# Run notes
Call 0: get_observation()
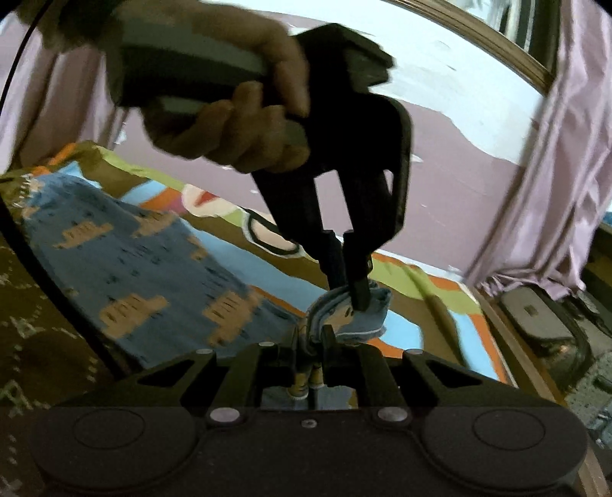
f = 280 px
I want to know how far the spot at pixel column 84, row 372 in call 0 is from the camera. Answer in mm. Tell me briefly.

It's 156 mm away.

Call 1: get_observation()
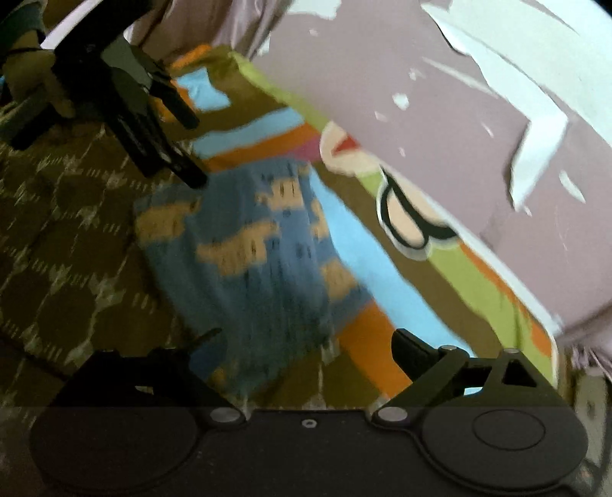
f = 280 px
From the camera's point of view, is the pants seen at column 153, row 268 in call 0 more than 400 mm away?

No

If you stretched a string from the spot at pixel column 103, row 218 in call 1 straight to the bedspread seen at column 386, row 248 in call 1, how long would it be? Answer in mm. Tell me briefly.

Approximately 349 mm.

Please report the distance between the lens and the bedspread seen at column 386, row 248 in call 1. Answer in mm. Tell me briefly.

Roughly 369 mm.

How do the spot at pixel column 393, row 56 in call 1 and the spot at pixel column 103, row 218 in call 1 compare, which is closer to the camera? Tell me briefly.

The spot at pixel column 103, row 218 in call 1, it seems.

